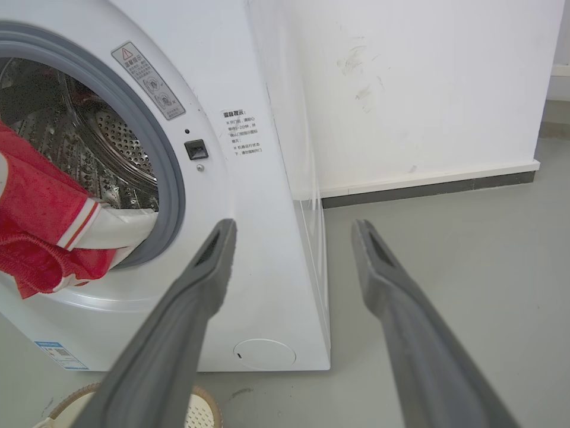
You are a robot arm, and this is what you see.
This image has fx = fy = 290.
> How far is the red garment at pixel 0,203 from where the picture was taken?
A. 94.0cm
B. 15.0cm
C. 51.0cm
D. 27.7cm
D
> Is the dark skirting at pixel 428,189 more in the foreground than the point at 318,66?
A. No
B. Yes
A
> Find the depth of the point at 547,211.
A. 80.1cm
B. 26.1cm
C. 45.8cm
A
